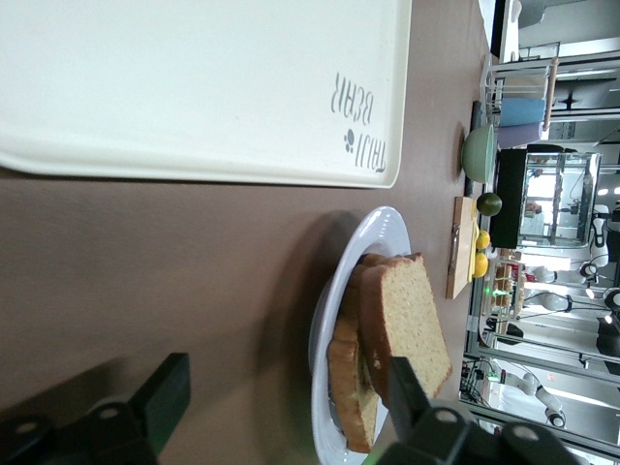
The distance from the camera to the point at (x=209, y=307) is 18.7 centimeters.
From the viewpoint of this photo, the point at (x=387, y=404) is 24.1 centimeters away.
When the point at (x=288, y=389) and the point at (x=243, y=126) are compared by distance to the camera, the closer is the point at (x=243, y=126).
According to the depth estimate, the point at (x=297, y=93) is 23.4 centimeters from the camera.
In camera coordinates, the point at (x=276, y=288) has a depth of 23.8 centimeters.
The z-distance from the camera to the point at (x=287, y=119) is 22.7 centimeters.
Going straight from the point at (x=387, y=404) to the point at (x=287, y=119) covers 19.0 centimeters.
